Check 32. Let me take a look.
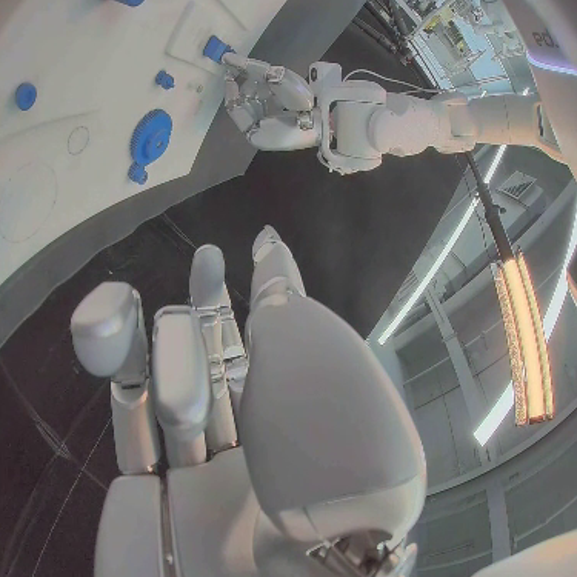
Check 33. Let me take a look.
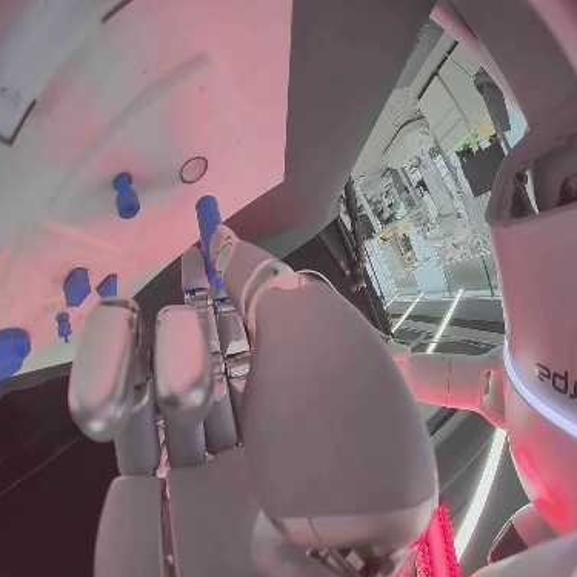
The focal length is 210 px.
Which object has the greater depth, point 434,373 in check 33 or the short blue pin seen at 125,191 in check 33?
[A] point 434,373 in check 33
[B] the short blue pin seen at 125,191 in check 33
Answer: [A]
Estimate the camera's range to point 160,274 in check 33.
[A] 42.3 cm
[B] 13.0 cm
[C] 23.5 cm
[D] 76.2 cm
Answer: [C]
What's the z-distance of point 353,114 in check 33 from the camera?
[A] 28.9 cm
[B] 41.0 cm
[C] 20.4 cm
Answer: [C]
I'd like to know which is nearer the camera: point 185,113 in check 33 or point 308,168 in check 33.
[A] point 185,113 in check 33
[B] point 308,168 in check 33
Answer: [A]
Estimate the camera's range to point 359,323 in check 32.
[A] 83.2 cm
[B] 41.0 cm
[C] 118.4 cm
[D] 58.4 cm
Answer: [C]
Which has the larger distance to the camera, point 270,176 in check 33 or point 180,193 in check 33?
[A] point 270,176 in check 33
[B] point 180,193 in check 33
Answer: [A]
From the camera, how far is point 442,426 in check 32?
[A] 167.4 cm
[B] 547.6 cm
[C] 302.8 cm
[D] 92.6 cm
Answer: [A]
